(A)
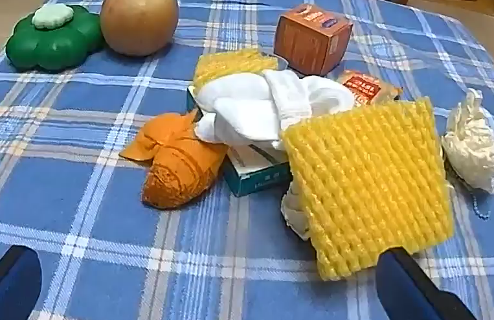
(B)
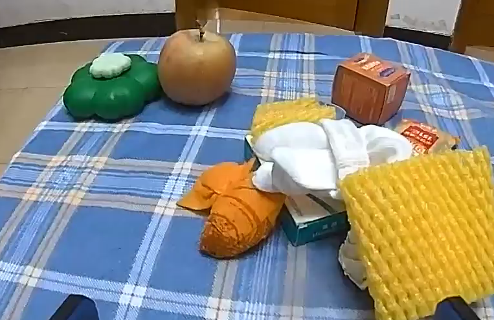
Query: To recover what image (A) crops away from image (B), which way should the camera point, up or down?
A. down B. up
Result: B.
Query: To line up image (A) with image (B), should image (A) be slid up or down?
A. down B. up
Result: A.
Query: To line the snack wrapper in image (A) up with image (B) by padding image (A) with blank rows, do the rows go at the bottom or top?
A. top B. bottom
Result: A.
